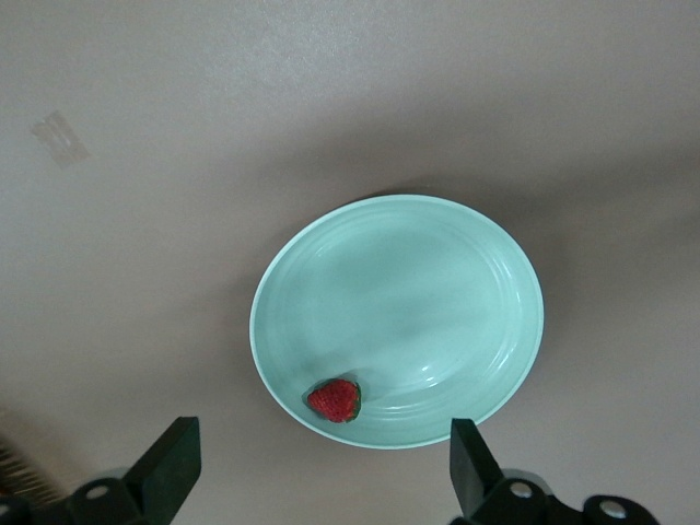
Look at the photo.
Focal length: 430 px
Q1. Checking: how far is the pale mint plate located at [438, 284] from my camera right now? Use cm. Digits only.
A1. 29.5

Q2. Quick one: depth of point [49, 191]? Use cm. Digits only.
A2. 26.8

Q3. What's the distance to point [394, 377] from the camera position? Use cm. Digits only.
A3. 32.4

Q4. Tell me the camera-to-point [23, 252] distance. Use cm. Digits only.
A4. 28.3

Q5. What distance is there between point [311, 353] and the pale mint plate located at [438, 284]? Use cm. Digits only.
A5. 10.5

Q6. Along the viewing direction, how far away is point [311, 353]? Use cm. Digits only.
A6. 31.2

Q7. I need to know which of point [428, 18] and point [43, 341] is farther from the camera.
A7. point [43, 341]

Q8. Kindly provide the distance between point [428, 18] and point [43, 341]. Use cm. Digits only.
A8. 34.2

